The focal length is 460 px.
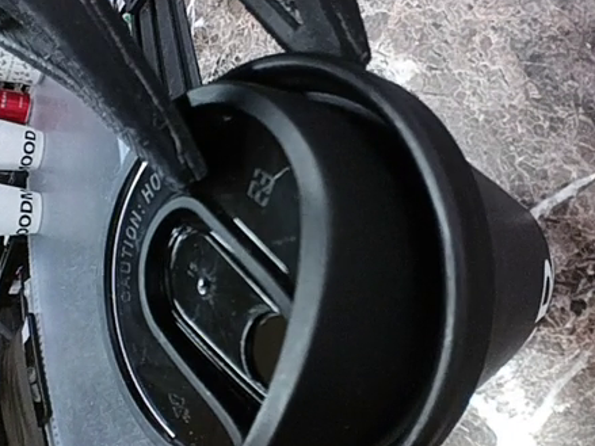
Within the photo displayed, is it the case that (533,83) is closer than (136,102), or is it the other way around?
(136,102)

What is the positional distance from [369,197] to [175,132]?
32 mm

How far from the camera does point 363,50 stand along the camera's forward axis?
7.7 cm

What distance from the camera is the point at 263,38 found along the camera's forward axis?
26.5 centimetres

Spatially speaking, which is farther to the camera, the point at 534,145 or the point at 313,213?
the point at 534,145

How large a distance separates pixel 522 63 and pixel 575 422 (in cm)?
13.2

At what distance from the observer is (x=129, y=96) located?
6.2 centimetres

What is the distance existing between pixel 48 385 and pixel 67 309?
6.24 inches

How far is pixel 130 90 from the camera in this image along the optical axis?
0.062m

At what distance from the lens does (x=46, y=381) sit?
554mm

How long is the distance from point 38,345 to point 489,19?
2.185 feet

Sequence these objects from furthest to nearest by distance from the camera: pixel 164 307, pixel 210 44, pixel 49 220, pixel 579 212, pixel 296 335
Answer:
1. pixel 49 220
2. pixel 210 44
3. pixel 579 212
4. pixel 164 307
5. pixel 296 335

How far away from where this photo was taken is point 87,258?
44.0cm

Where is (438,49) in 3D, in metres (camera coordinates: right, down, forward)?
(0.060, -0.074, 0.182)

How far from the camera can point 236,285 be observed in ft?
0.232

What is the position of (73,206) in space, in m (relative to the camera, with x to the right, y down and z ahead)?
(-0.253, -0.019, 0.484)

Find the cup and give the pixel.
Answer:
[510, 282]

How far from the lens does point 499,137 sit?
0.161m
